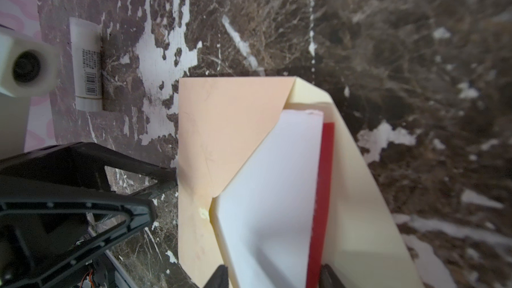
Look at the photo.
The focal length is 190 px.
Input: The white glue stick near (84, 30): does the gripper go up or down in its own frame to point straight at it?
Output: up
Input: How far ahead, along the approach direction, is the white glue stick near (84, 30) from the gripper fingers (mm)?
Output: about 191 millimetres
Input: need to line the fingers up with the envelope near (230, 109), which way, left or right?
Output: left
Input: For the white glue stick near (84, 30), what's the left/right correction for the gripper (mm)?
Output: left 209 millimetres
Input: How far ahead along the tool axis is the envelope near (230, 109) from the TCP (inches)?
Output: about 2.2 inches
